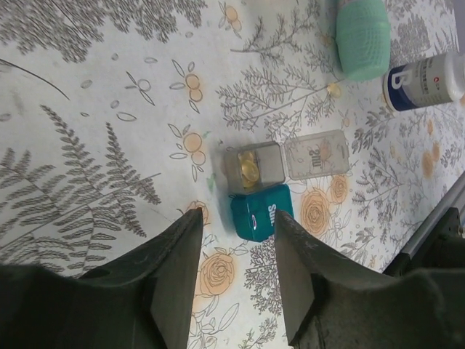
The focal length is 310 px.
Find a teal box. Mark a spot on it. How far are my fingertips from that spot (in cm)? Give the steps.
Where the fingertips would meet: at (236, 217), depth ≈ 14.9 cm
Teal box: at (256, 206), depth ≈ 18.8 cm
Forward = object depth − fingertip depth = 18.8 − 14.9 = 3.9 cm
Right of the fingertips ≈ 1.1 cm
Down from the fingertips ≈ -0.1 cm
Straight-line distance = √(forward² + right² + down²) = √(3.9² + 1.1² + (-0.1)²) = 4.1 cm
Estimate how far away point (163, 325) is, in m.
0.074
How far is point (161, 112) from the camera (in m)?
0.174
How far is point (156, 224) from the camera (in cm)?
17.0
